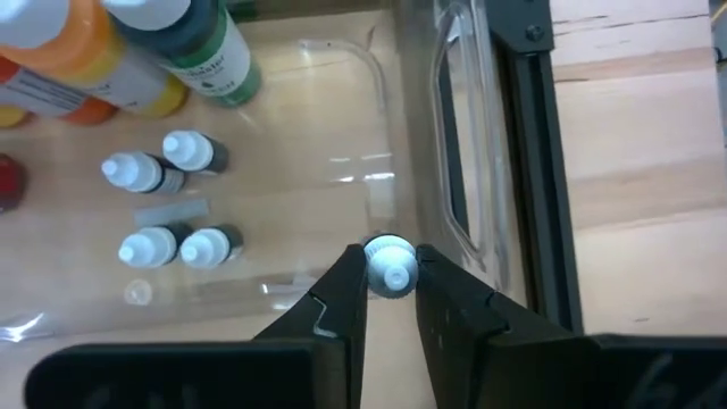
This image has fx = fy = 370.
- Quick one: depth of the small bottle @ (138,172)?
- 6.3 in
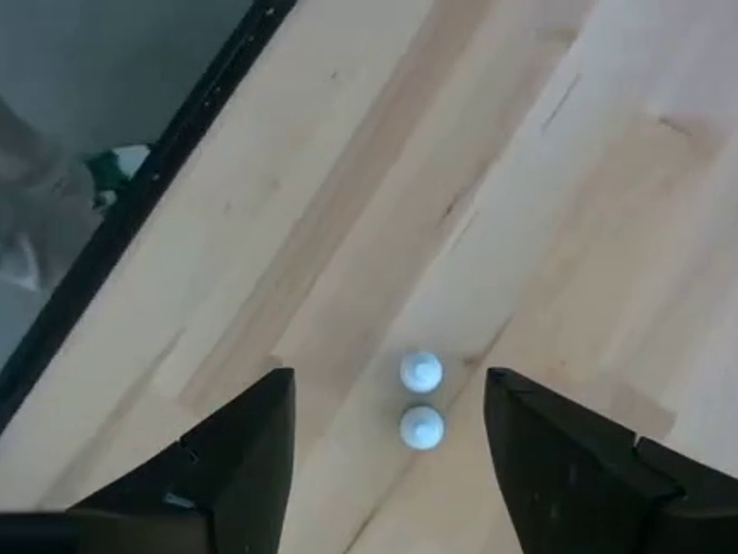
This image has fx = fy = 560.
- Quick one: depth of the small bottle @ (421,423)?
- 9.0 in
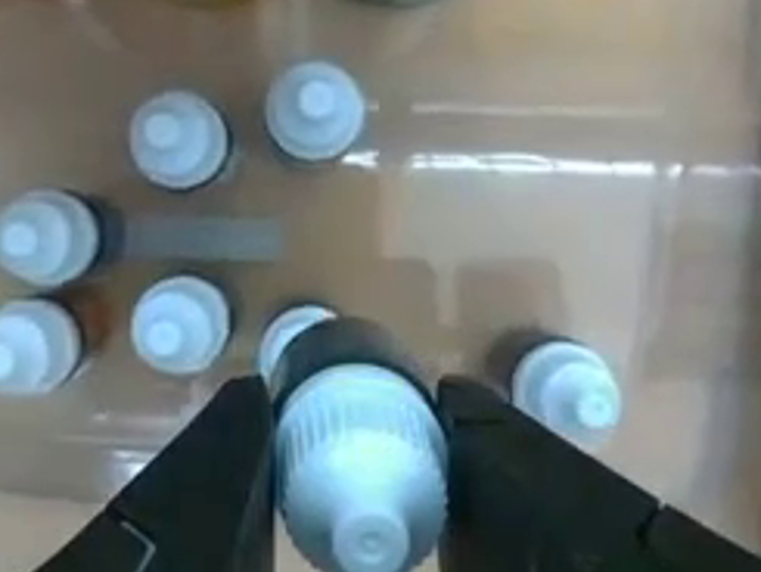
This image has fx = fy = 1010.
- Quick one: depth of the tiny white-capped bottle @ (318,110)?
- 6.8 in
